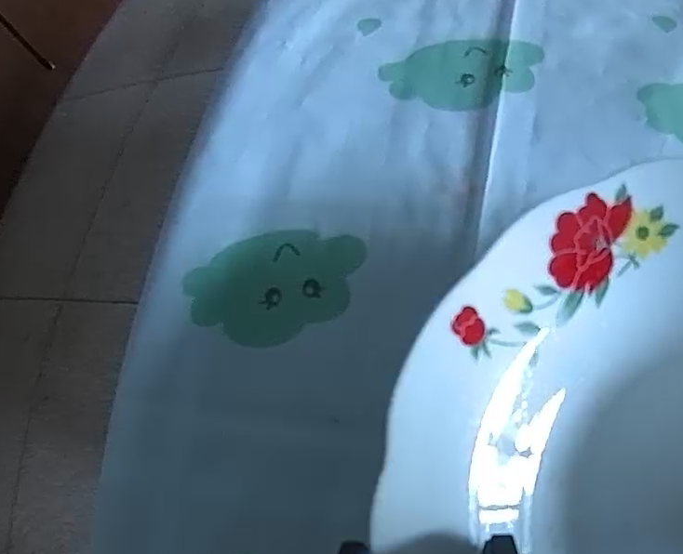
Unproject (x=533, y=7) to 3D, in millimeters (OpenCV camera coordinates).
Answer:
(82, -131, 235)

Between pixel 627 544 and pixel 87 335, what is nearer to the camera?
pixel 627 544

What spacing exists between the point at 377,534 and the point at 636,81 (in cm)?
20.0

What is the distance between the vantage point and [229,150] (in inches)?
9.44

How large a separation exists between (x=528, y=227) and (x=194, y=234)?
0.139m

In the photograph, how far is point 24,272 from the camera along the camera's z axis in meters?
1.461

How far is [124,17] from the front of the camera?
1.902 meters

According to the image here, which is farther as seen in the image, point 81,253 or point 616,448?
point 81,253

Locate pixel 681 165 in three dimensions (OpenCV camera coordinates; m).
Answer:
(0.085, -0.033, 0.127)

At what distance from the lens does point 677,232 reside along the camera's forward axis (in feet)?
0.424

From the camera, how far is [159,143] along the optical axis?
58.15 inches

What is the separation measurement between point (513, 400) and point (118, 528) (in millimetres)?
148

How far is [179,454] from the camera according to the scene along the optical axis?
18.7 centimetres

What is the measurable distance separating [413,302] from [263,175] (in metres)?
0.086

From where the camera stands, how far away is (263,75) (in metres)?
0.256

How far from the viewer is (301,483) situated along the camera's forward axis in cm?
17.0

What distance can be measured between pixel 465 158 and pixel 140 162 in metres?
1.424

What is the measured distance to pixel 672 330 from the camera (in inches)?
5.22

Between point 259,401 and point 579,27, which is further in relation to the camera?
point 579,27

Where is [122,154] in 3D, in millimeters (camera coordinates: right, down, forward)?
(-619, -368, 1513)

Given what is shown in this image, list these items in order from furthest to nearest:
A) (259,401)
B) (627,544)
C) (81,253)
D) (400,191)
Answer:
1. (81,253)
2. (400,191)
3. (259,401)
4. (627,544)

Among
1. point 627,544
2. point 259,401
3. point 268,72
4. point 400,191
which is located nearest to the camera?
point 627,544

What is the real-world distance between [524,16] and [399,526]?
0.734 feet
